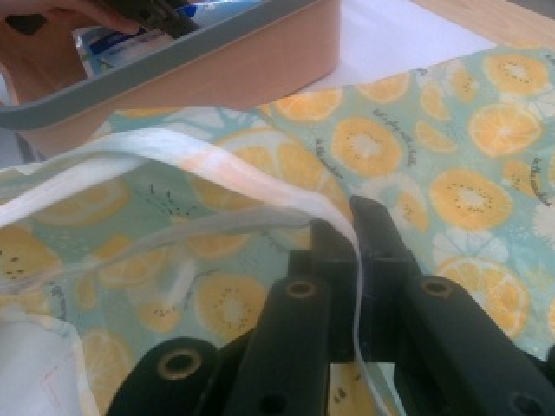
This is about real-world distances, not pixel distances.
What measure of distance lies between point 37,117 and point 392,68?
27.0 centimetres

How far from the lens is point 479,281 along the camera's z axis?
18.8cm

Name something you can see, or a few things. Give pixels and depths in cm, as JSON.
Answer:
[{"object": "cloth bag", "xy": [507, 163], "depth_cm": 22.7}, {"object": "tray", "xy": [231, 70], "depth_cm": 27.7}]

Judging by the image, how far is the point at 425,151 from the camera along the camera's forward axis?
0.242 m

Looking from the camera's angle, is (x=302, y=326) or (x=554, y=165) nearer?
(x=302, y=326)

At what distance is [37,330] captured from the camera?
0.227 metres

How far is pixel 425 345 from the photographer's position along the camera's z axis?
0.059 meters

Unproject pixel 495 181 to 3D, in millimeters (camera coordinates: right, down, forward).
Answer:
(135, -17, 222)

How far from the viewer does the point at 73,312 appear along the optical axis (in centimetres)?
21.9

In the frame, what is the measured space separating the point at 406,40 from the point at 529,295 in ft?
0.876

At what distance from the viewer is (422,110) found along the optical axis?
263mm

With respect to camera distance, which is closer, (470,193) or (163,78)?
(470,193)

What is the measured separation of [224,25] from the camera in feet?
0.817

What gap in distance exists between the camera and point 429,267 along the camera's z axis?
19.5 centimetres

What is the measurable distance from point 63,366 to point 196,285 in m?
0.085

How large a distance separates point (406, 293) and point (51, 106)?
0.238 metres

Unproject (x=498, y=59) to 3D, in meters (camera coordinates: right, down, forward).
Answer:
(0.173, -0.116, 0.278)

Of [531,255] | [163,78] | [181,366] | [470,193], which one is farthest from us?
[163,78]
